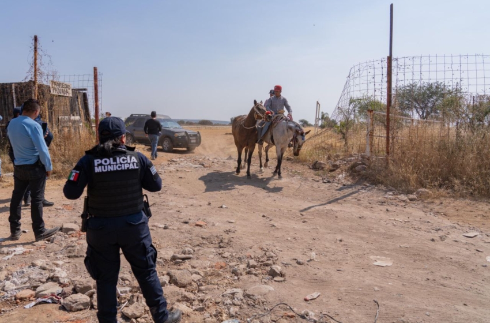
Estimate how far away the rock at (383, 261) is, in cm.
501.2
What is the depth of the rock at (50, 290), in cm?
417.2
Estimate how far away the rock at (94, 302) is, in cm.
400.0
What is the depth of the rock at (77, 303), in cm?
389.8
